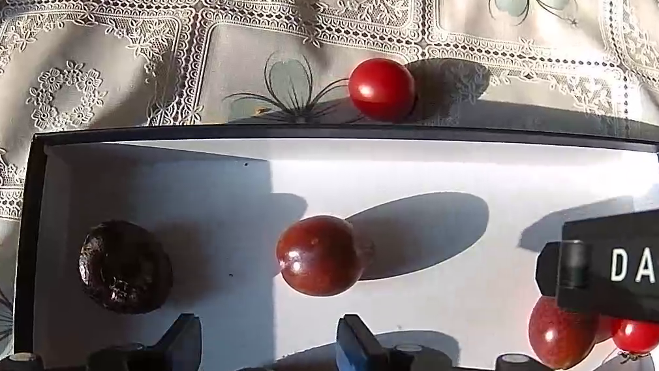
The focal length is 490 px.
Hey, how wide's the plum at (320, 255), in meters?

About 0.035 m across.

